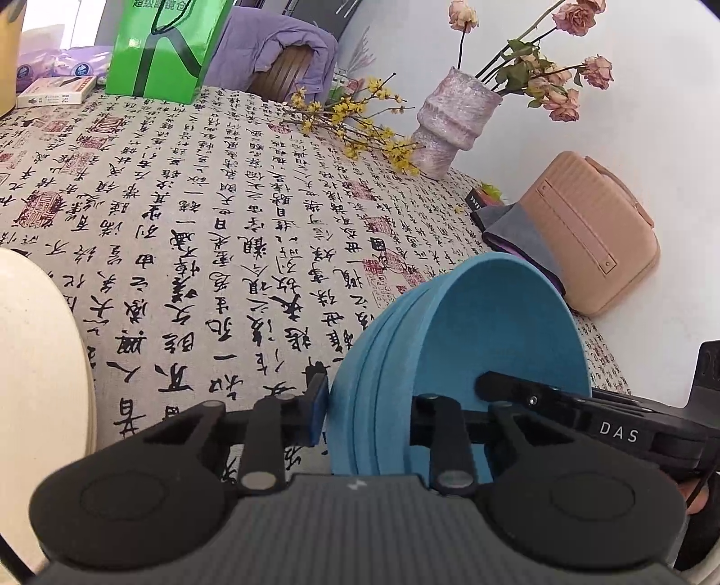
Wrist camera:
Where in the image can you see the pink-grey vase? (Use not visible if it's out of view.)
column 455, row 122
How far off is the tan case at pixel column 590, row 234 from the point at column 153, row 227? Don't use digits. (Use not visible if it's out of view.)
Sixty-eight centimetres
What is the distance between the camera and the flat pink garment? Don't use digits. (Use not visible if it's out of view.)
not visible
